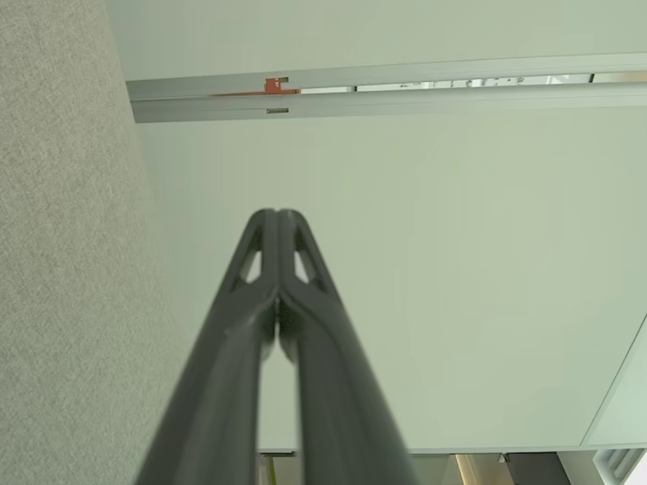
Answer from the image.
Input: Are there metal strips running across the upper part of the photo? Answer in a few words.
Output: Yes, there are.
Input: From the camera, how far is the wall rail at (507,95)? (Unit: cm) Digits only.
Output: 73.9
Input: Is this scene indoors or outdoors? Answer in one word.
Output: Indoors
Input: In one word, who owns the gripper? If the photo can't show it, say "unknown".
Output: Unknown
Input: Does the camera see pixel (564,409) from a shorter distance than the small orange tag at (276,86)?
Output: No.
